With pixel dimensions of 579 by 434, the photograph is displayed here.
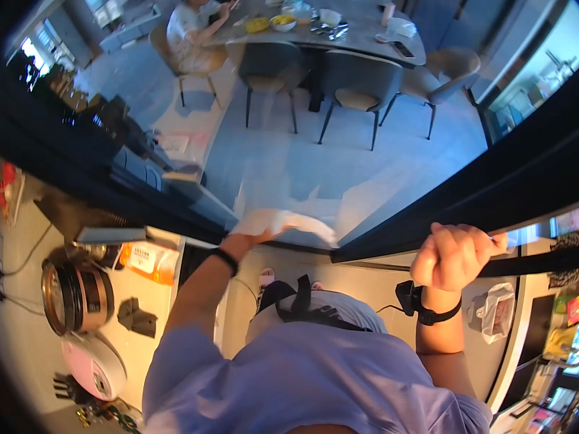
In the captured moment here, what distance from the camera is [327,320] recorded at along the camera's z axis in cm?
36.6

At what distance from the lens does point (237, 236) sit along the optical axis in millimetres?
483

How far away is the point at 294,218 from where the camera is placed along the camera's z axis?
1.557 feet

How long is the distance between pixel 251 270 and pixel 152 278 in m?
0.731

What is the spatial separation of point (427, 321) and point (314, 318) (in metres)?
0.195

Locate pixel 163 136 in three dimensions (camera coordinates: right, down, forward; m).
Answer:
(-0.482, -0.298, 0.706)

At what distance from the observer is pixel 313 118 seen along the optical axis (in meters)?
1.553

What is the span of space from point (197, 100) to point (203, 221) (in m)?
1.268

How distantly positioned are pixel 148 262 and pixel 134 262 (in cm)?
6.5

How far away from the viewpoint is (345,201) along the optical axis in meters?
1.344

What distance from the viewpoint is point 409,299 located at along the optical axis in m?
0.310

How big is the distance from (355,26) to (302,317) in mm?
1327

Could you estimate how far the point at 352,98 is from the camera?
1.079 metres

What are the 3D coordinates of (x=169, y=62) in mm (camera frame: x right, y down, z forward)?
(-943, -1153, 1208)

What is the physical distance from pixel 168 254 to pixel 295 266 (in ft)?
2.764

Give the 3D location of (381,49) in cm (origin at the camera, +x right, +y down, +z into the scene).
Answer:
(44.2, -83.7, 80.6)

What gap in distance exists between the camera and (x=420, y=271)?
0.196 metres

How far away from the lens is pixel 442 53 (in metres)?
1.108
